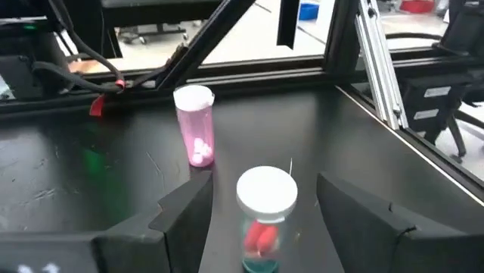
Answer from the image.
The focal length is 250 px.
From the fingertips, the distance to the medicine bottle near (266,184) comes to 0.3 centimetres.
